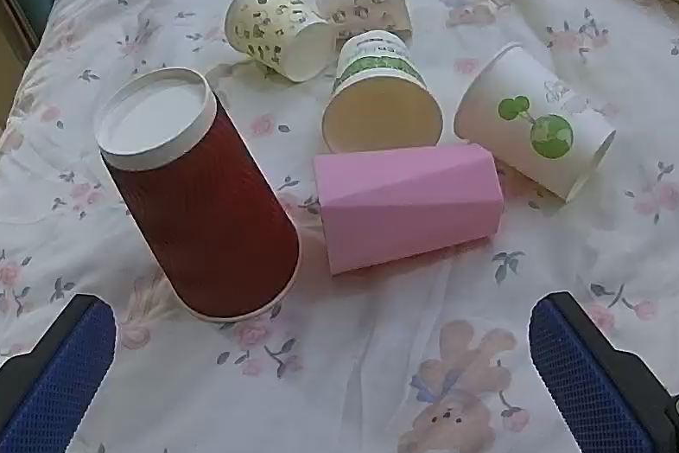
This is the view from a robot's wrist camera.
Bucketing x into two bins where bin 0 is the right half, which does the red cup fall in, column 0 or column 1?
column 1
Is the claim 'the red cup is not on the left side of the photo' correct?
no
